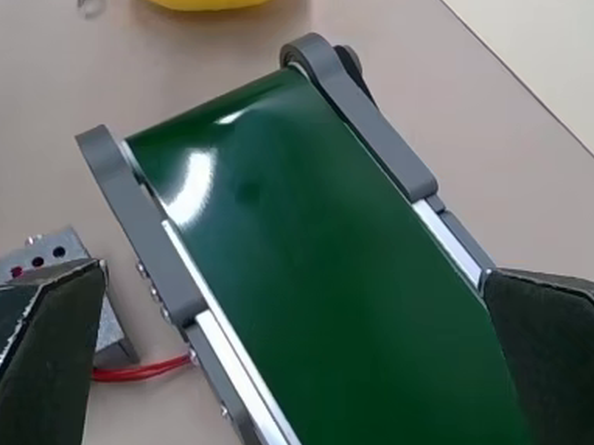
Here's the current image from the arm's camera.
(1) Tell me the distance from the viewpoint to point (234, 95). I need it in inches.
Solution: 10.2in
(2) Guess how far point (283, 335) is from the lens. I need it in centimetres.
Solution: 20.8cm
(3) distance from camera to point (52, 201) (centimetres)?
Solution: 30.3cm
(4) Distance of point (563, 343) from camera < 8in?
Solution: Yes
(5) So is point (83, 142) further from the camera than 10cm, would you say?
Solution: Yes
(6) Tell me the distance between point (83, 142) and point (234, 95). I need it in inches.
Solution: 2.6in
